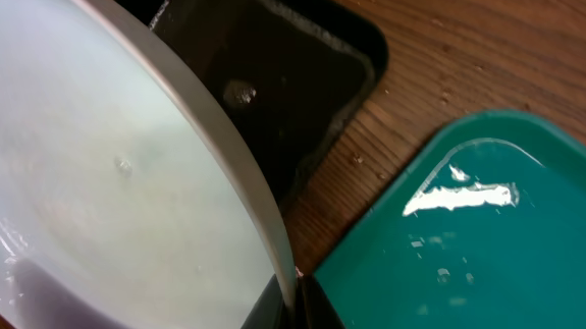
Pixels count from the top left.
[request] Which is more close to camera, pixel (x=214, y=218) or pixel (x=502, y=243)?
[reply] pixel (x=214, y=218)
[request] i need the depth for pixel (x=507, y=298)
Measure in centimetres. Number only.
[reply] 20.2
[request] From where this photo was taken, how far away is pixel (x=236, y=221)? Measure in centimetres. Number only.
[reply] 9.7
